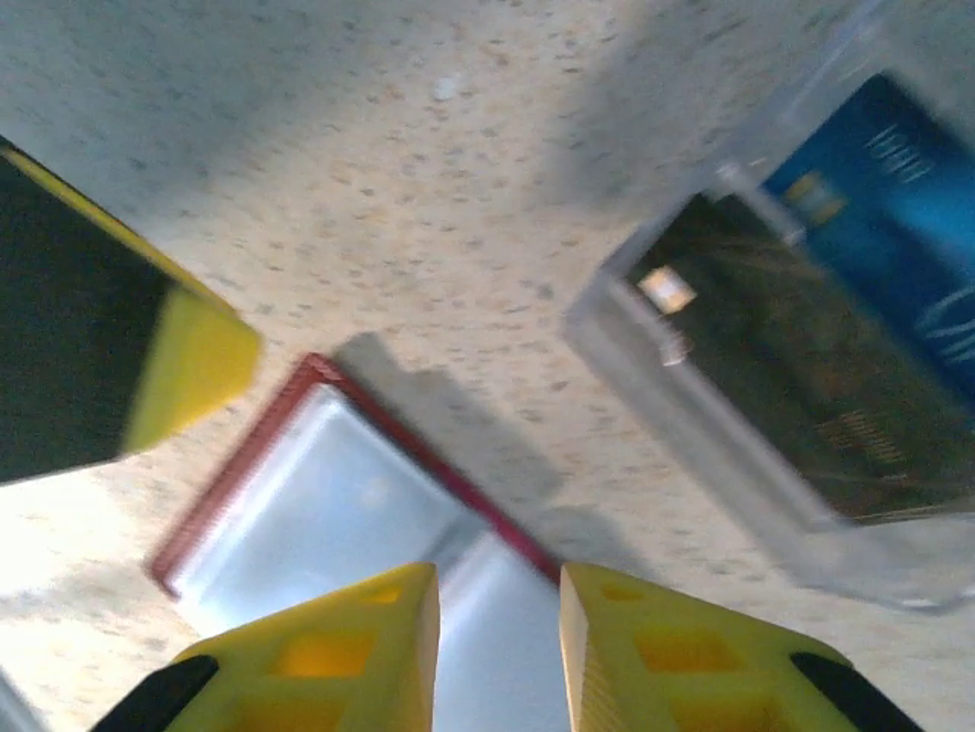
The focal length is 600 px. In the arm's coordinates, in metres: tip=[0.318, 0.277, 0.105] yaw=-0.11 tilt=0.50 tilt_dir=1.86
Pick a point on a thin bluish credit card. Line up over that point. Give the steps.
Thin bluish credit card: at (878, 183)
Where the gripper would land: (560, 483)
Offset right in the image: about 0.071 m
Offset up in the image: about 0.072 m
Image right, in the arm's axes = (cos(yaw), sin(yaw)) = (cos(-0.11), sin(-0.11)) = (0.994, -0.110)
Image up, in the arm's axes = (-sin(yaw), cos(yaw)) = (0.110, 0.994)
Move = offset right * image right + offset up * image up = 0.071 * (0.994, -0.110) + 0.072 * (0.110, 0.994) = (0.078, 0.064) m
Goal = tip + move = (0.318, 0.277) + (0.078, 0.064) = (0.396, 0.341) m
Length of the move = sqrt(0.078^2 + 0.064^2) = 0.101 m
Lined up before the move (within 0.02 m)? 0.101 >= 0.02, so no
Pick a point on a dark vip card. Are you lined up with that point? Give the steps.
Dark vip card: at (864, 420)
Where the gripper would land: (560, 483)
Offset right in the image: about 0.072 m
Offset up in the image: about 0.023 m
Image right, in the arm's axes = (cos(yaw), sin(yaw)) = (cos(-0.11), sin(-0.11)) = (0.994, -0.110)
Image up, in the arm's axes = (-sin(yaw), cos(yaw)) = (0.110, 0.994)
Move = offset right * image right + offset up * image up = 0.072 * (0.994, -0.110) + 0.023 * (0.110, 0.994) = (0.074, 0.015) m
Goal = tip + move = (0.318, 0.277) + (0.074, 0.015) = (0.392, 0.292) m
Length of the move = sqrt(0.074^2 + 0.015^2) = 0.076 m
Lined up (within 0.02 m)? 0.076 >= 0.02, so no
